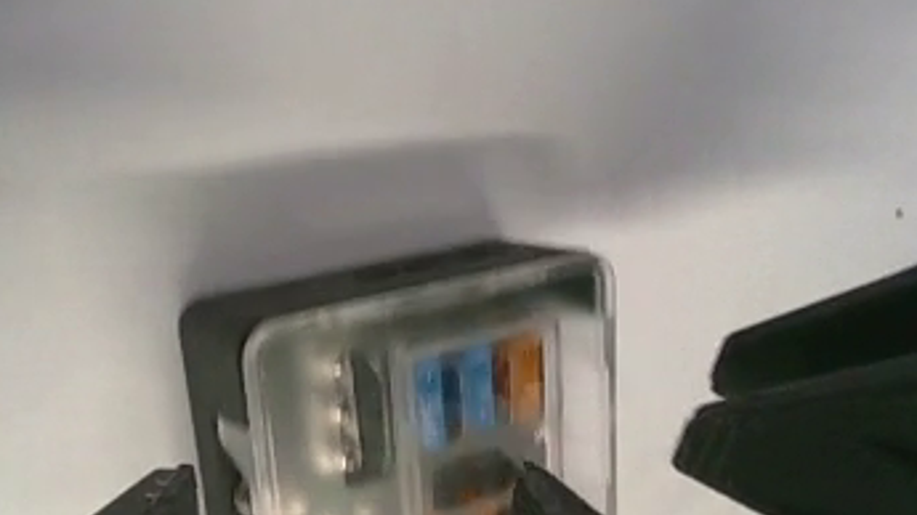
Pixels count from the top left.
Give the straight-line distance between the blue fuse located at (474, 362) and the tool tip.

7.5cm.

